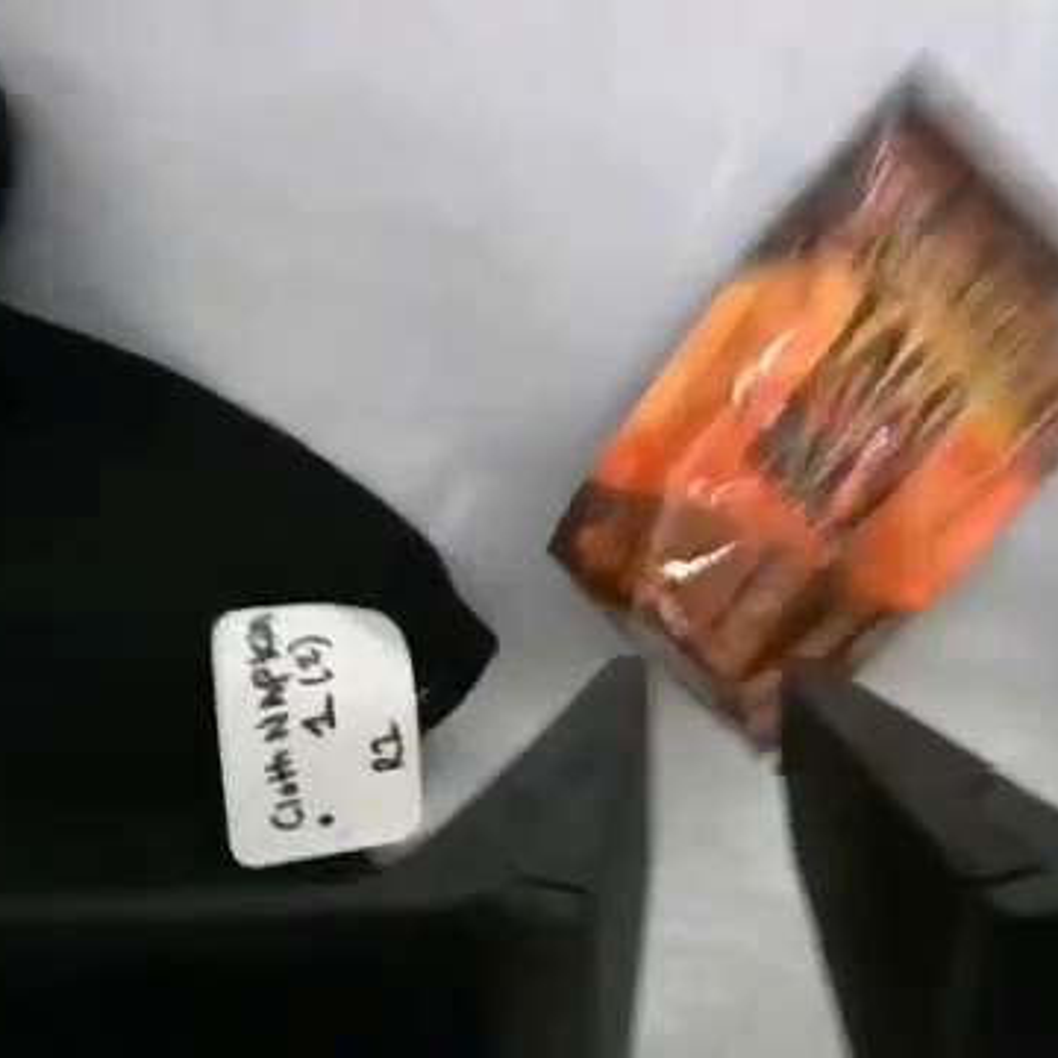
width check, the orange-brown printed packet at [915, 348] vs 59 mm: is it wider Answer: yes
